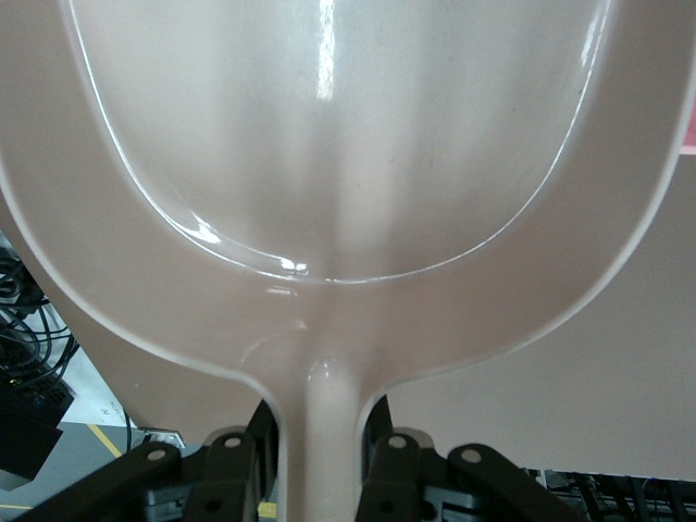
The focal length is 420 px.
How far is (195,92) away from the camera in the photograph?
0.18 meters

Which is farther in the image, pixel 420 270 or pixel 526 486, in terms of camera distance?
pixel 420 270

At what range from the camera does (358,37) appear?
17.3 cm

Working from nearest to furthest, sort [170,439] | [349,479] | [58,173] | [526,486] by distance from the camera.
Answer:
[526,486] → [349,479] → [58,173] → [170,439]

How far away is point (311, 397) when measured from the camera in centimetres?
14.2

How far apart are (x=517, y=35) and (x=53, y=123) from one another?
0.601 feet

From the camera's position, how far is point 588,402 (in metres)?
0.56

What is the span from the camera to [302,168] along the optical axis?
19.5 cm

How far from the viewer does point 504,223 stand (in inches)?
7.73

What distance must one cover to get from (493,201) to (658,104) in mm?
70

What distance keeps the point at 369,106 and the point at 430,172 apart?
4.1cm

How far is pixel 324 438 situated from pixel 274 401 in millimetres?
23

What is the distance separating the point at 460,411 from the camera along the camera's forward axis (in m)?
0.59

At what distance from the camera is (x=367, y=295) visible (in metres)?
0.20

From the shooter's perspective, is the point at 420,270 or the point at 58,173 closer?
the point at 58,173

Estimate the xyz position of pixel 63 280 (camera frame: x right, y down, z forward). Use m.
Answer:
(-0.097, 0.005, 0.141)

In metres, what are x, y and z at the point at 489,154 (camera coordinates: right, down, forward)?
(0.062, -0.050, 0.189)

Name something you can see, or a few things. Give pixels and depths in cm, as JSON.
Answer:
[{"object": "empty pan", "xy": [337, 131], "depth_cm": 19.1}]
